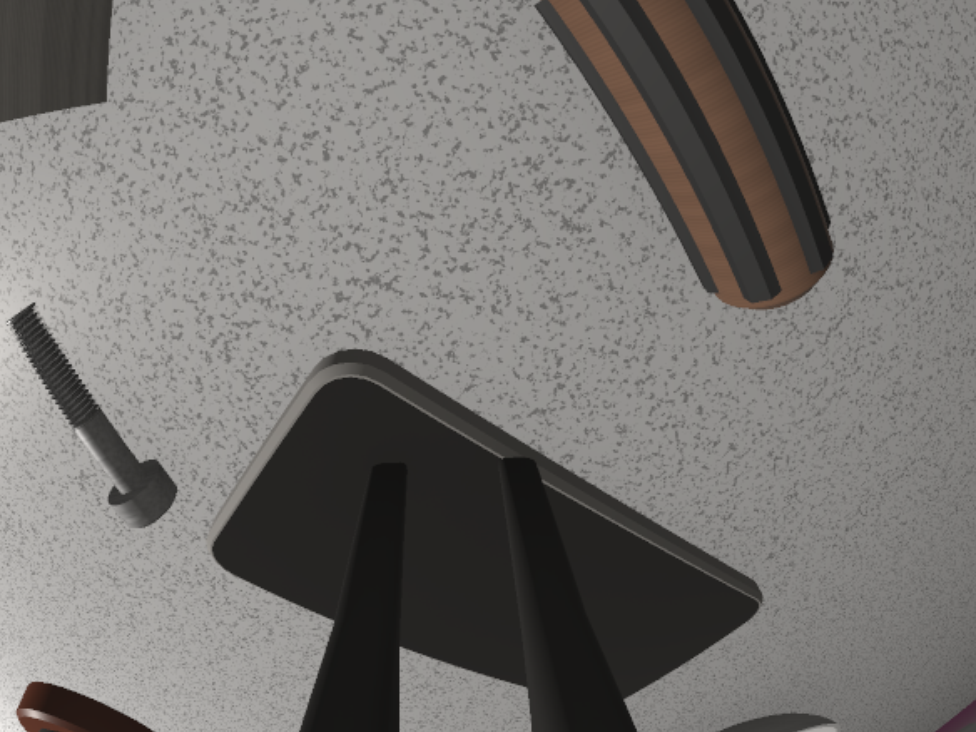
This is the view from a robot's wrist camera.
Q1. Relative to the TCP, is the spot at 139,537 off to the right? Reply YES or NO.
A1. NO

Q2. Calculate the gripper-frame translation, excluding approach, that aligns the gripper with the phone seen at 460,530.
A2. right 1 millimeter and down 18 millimeters

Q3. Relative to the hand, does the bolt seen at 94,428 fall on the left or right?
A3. left

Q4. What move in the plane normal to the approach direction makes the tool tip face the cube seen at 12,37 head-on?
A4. left 58 millimeters and up 81 millimeters

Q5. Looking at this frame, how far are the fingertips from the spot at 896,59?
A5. 121 millimeters

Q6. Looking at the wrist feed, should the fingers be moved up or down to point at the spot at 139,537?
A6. down

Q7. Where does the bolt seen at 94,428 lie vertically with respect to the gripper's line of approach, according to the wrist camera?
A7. up 9 millimeters

